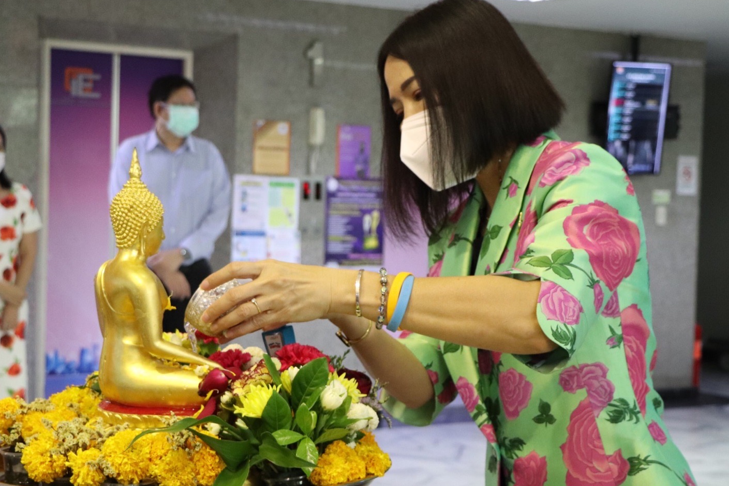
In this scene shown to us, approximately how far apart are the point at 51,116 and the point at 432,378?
537 cm

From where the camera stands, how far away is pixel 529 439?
1.43 metres

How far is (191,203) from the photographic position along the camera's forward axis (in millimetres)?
6066

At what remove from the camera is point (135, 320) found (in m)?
1.43

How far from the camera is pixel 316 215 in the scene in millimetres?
6941

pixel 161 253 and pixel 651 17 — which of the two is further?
pixel 651 17

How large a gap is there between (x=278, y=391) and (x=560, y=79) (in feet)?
22.1

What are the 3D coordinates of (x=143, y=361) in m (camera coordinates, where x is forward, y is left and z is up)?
(1.42, 0.29, -0.15)

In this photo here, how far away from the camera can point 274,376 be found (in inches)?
50.6

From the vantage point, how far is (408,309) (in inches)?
48.8

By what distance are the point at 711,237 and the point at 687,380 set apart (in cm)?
338

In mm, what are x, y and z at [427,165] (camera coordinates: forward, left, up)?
(1509, -87, 108)

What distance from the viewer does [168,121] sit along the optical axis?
19.5 ft

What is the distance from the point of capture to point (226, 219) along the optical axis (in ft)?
20.8

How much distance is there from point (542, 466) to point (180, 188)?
15.9 ft

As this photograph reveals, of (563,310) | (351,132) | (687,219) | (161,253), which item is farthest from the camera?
(687,219)

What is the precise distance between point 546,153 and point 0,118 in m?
5.04

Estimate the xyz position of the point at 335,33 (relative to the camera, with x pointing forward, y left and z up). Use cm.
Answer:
(695, 18, 133)

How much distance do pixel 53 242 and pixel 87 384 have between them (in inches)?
202

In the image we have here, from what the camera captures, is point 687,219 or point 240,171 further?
point 687,219

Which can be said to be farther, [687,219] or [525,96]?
[687,219]

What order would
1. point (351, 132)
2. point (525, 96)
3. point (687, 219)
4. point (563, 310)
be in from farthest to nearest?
point (687, 219) → point (351, 132) → point (525, 96) → point (563, 310)

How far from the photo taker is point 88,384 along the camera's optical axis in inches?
62.8
